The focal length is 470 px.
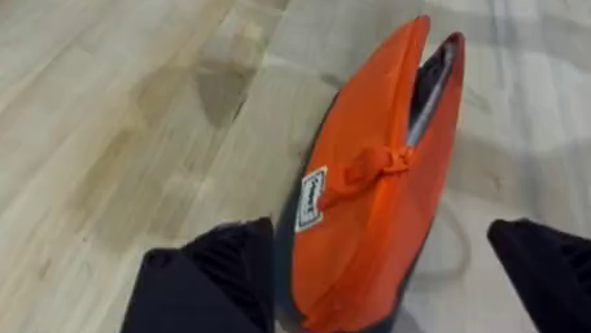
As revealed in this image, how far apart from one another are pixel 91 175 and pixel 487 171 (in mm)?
296

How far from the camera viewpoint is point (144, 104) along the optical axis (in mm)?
332

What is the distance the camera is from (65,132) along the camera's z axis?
0.30 meters

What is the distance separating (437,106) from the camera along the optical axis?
23.7 cm

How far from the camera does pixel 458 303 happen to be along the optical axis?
11.56 inches

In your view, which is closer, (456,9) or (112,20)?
(112,20)

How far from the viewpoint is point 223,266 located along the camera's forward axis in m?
0.14

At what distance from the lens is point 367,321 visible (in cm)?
23.2

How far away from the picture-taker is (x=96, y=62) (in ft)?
1.14

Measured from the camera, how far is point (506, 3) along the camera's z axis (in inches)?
23.57

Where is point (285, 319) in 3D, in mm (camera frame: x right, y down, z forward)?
(-5, 84, 254)

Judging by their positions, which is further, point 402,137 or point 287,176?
point 287,176

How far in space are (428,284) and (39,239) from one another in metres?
0.23

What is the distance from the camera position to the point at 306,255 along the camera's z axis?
0.777 ft

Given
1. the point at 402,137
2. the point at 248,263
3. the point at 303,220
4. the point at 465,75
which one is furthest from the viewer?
the point at 465,75

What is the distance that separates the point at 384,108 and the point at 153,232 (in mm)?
146

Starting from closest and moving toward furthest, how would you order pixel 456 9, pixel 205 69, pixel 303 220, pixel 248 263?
1. pixel 248 263
2. pixel 303 220
3. pixel 205 69
4. pixel 456 9

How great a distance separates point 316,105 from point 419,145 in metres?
0.16

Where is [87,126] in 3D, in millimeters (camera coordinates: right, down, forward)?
(-137, -26, 307)

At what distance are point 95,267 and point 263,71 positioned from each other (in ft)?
0.70

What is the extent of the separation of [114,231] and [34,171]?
63mm

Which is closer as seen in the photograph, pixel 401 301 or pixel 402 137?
pixel 402 137

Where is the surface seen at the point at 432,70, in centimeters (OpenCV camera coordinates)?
(7.0, -4.9, 25.0)
